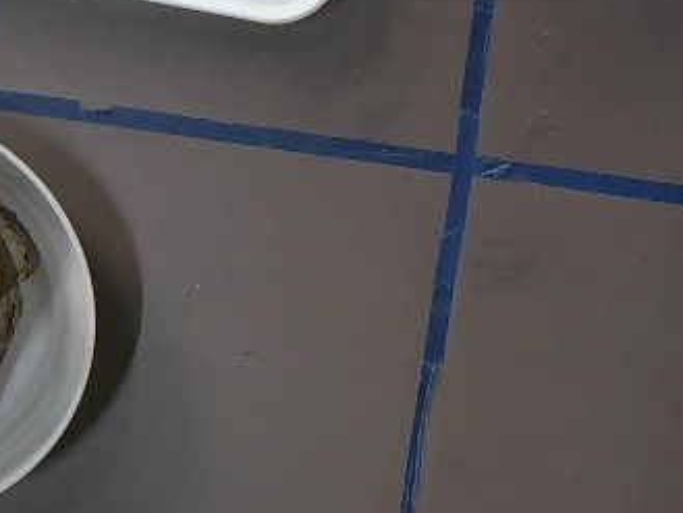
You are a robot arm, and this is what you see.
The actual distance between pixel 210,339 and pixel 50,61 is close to one hundred fifty-six millimetres.
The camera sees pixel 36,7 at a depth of four hundred seventy-five millimetres.
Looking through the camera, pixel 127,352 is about four hundred ninety-four millimetres away.
